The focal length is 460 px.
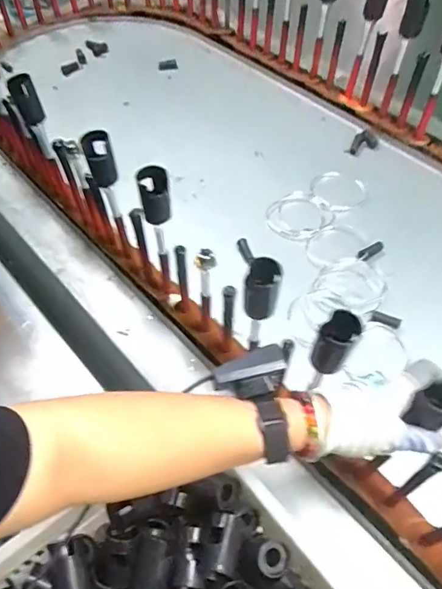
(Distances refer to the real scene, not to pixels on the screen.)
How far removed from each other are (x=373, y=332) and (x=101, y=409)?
1.716 feet

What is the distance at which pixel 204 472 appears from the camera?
0.394 meters

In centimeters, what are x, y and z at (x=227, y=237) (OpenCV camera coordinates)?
(1.1, -11.1, 101.6)

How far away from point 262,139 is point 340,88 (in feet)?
0.709

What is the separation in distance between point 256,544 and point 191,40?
4.113 feet

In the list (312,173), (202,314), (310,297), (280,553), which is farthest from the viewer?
(312,173)

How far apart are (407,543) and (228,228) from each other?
2.228 ft

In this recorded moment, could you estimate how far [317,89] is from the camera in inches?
48.40

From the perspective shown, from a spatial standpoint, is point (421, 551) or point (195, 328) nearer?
point (421, 551)

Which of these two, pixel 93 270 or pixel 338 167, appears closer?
pixel 93 270

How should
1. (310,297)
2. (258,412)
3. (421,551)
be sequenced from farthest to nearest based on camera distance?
(310,297) → (421,551) → (258,412)

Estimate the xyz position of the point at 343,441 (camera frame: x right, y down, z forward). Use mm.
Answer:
(112, 135, 414)

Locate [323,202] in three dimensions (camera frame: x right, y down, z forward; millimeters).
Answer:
(203, -175, 996)

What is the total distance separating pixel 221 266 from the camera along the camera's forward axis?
1.029m

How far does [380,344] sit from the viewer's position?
0.747m

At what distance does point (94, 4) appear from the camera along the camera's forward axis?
1398 millimetres

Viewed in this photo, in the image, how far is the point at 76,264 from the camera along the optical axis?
0.895 meters

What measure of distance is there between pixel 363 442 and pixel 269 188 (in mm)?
684

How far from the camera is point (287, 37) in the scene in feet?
4.069

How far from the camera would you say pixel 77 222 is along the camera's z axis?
0.926 meters

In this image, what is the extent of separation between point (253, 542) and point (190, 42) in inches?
49.08

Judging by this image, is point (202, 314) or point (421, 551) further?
point (202, 314)

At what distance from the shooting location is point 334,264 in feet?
2.877
